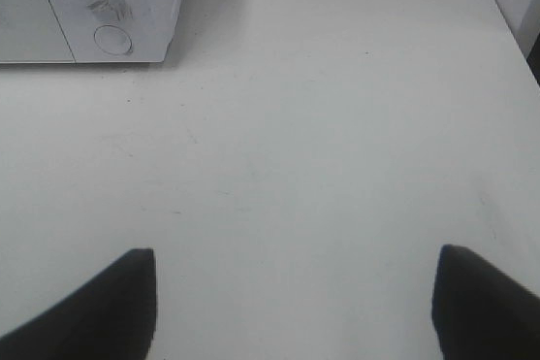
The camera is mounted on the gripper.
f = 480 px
Question: Which horizontal way, in image terms, does the microwave seen at (68, 2) need to be moved to align with the gripper?
Options: right | left
Answer: right

Question: In the photo, does the round button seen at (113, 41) need to be moved right or left to come in line with the stationary gripper?
Options: left | right
Answer: right

